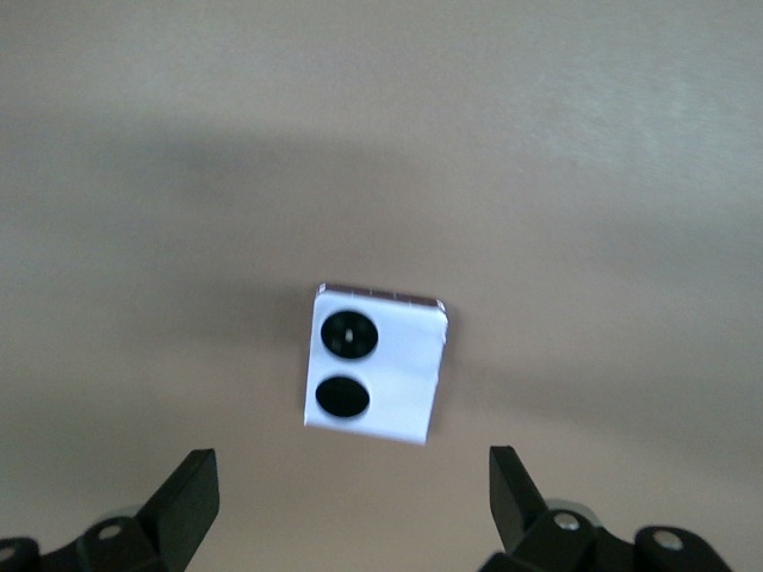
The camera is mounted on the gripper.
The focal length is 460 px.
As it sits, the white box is 0.017 metres tall.
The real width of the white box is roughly 0.071 metres.
